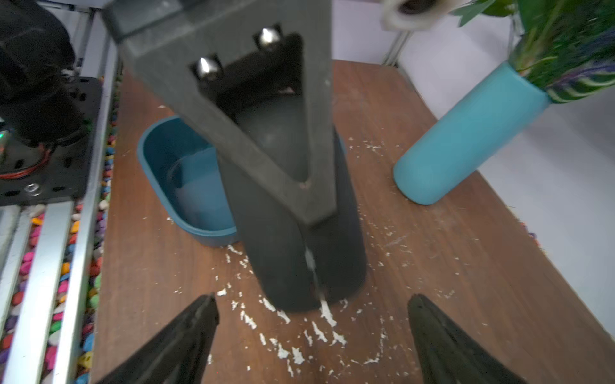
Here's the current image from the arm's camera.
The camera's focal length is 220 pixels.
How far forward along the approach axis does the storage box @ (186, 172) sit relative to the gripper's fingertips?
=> 213 mm
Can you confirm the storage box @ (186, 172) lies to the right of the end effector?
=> no
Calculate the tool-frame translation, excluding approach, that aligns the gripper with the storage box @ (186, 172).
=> left: 171 mm, down: 28 mm
